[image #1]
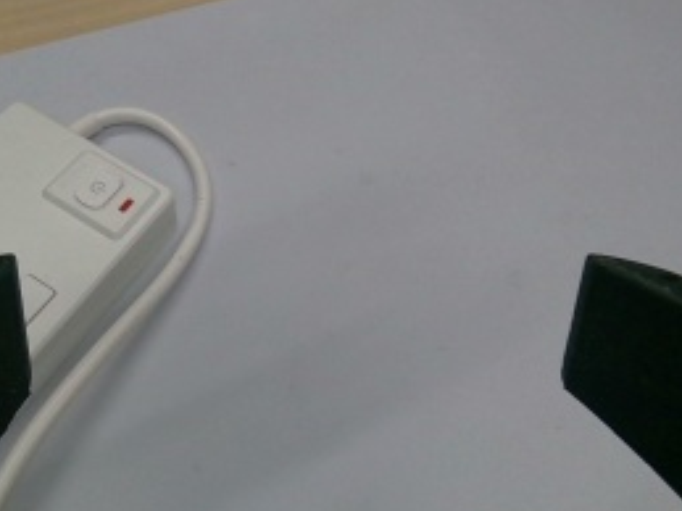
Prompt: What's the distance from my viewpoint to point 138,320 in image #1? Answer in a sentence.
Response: The z-distance from the camera to point 138,320 in image #1 is 20.5 cm.

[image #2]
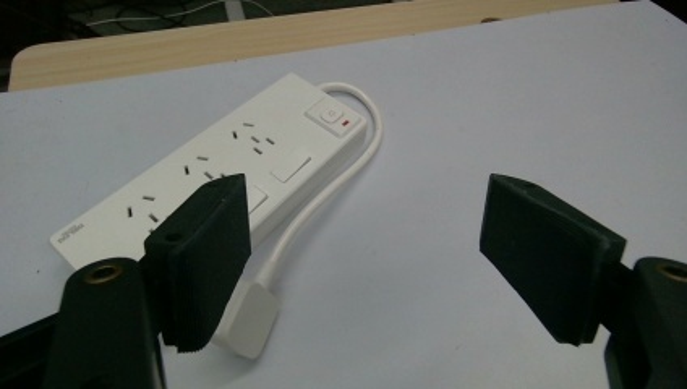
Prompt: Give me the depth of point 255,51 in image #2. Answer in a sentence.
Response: The z-distance from the camera to point 255,51 in image #2 is 37.0 cm.

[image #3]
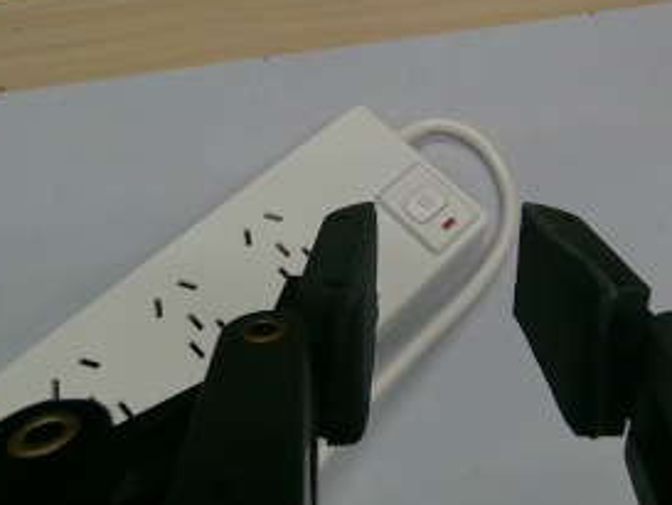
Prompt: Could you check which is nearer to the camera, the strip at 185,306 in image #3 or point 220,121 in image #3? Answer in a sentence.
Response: The nearer to the camera, of the strip at 185,306 in image #3 and point 220,121 in image #3, is the strip at 185,306 in image #3.

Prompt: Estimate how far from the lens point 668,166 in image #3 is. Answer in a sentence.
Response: Point 668,166 in image #3 has a depth from the camera of 25.9 cm.

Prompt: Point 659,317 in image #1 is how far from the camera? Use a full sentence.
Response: The camera's distance to point 659,317 in image #1 comes out to 8.5 cm.

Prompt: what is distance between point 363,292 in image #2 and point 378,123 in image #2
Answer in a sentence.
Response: The estimated distance from point 378,123 in image #2 to point 363,292 in image #2 is 14.6 cm.

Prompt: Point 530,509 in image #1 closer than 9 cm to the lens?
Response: Nope

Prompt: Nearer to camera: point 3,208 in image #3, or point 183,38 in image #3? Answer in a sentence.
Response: Looking at point 3,208 in image #3 and point 183,38 in image #3, what sits nearer the lens is point 3,208 in image #3.

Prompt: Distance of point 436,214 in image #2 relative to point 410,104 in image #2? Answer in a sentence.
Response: The 3D distance between point 410,104 in image #2 and point 436,214 in image #2 comes to 11.8 cm.

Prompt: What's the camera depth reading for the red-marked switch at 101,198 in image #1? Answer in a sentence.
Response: The image puts the red-marked switch at 101,198 in image #1 at a depth of 21.1 cm.

